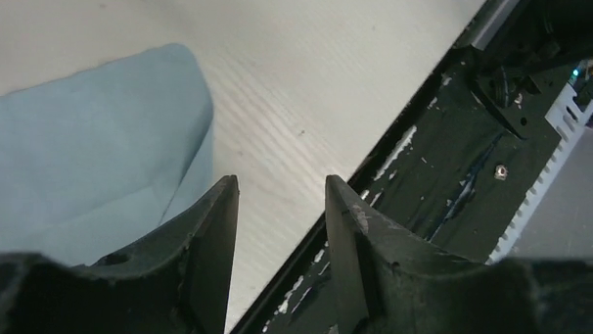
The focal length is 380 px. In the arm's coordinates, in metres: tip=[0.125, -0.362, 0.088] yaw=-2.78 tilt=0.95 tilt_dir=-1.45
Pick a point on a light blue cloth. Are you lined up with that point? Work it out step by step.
Light blue cloth: pixel (85, 160)
Spot straight below the gripper: (239, 171)
Offset right in the image: about -0.080 m
Offset up in the image: about 0.008 m
Image right, in the arm's axes = (cos(yaw), sin(yaw)) = (cos(-2.78), sin(-2.78)) = (-0.935, -0.354)
Image up, in the arm's axes = (-sin(yaw), cos(yaw)) = (0.354, -0.935)
Move = offset right * image right + offset up * image up = -0.080 * (-0.935, -0.354) + 0.008 * (0.354, -0.935) = (0.078, 0.021) m
Target = tip + move = (0.125, -0.362) + (0.078, 0.021) = (0.203, -0.341) m
Length of the move = sqrt(0.078^2 + 0.021^2) = 0.081 m
Lined up (within 0.02 m)? 0.081 >= 0.02, so no
